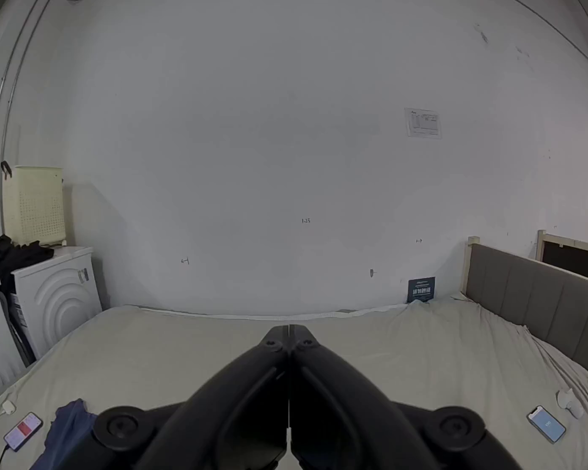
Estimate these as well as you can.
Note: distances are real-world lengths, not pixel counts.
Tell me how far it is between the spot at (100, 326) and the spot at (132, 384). Approximately 48.8 centimeters.
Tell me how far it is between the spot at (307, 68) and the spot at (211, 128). Approximately 58.7 centimeters.
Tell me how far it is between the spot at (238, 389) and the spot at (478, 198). Approximately 157.8 centimeters.
